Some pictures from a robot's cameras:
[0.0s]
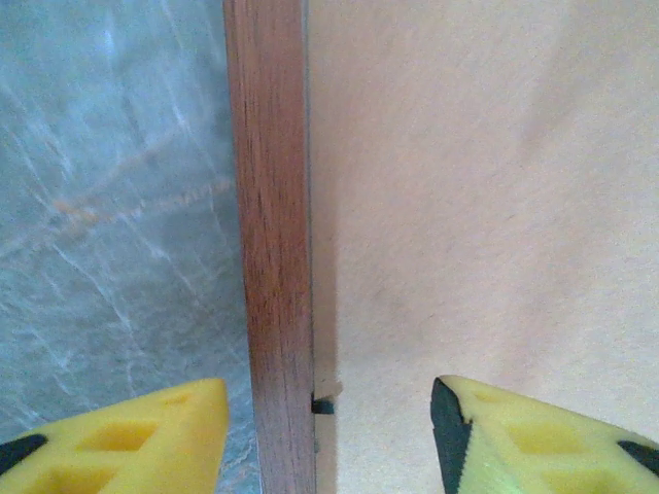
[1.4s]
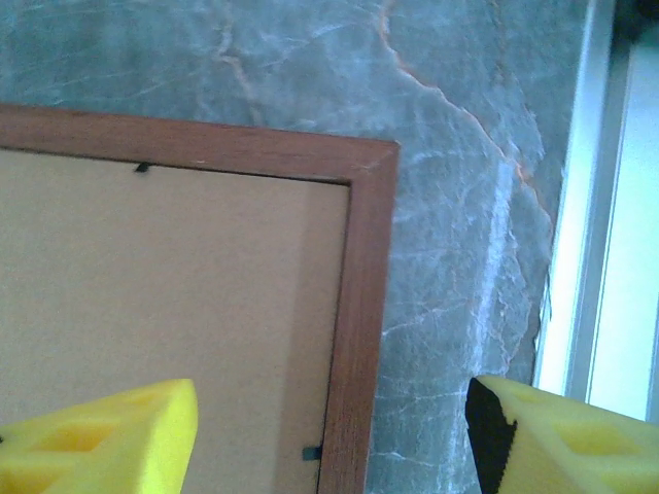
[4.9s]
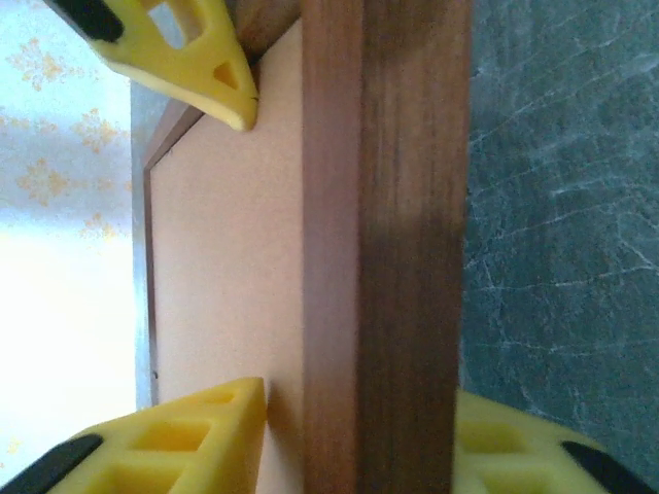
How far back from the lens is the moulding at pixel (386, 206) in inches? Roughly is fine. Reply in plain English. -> Roughly 2 inches from the viewpoint.
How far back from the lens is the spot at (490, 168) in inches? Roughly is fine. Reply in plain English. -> It's 5 inches away.
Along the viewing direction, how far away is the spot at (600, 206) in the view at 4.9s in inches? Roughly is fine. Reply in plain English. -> 4 inches from the camera.
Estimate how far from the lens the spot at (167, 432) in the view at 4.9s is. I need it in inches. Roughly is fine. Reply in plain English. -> 3 inches.
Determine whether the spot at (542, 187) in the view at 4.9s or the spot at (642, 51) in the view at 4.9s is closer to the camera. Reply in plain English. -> The spot at (642, 51) in the view at 4.9s, it seems.
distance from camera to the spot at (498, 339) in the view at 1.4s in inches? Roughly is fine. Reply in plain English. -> I'd say 6 inches.
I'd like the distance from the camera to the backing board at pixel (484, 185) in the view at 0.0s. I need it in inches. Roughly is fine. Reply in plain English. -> I'd say 4 inches.
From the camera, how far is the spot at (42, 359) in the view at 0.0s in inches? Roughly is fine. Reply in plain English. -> Approximately 4 inches.
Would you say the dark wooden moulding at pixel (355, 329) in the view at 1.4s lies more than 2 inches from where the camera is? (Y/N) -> Y.
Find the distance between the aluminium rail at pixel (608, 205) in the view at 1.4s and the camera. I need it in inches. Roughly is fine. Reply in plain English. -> Roughly 6 inches from the viewpoint.
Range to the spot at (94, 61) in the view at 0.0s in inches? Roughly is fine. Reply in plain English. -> 4 inches from the camera.
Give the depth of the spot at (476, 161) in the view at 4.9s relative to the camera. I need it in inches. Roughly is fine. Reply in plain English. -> It's 5 inches away.
